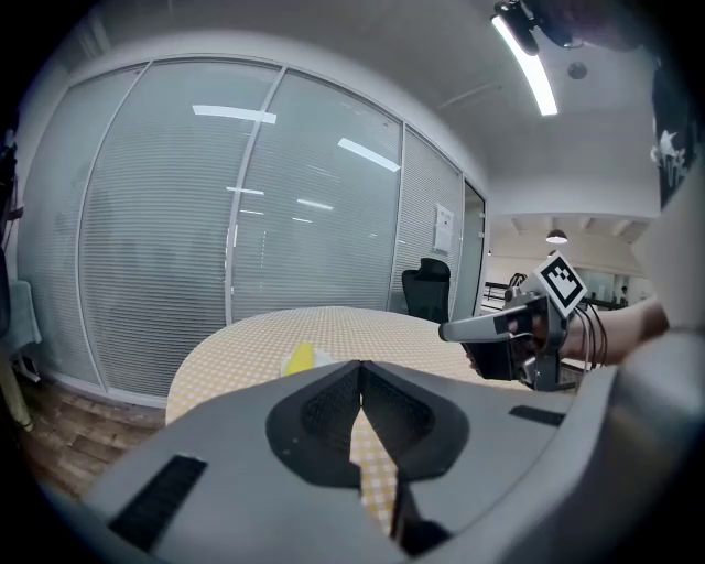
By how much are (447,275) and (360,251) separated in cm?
74.3

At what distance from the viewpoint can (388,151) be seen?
43.94 inches

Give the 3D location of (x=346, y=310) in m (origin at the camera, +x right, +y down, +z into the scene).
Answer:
(-0.036, 0.151, 0.910)

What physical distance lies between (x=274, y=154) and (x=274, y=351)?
1.00m

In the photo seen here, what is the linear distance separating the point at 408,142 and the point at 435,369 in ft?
5.66

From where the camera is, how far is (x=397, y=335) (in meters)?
0.62

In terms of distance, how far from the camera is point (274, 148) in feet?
2.44

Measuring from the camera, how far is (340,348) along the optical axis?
1.580 feet

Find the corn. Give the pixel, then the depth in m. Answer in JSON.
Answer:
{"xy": [296, 358], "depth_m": 0.334}

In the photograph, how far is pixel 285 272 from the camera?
2.957 ft

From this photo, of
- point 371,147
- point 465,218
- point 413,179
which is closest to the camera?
point 371,147

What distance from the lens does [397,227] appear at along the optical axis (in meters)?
1.25

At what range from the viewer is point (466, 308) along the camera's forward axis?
228.7 centimetres

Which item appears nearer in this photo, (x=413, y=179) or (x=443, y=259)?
(x=413, y=179)

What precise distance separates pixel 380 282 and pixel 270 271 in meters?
0.77

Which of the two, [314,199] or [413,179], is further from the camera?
[413,179]

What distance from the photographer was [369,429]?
0.21 m

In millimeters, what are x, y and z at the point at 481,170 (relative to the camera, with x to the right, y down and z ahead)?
(2084, -1828, 1990)
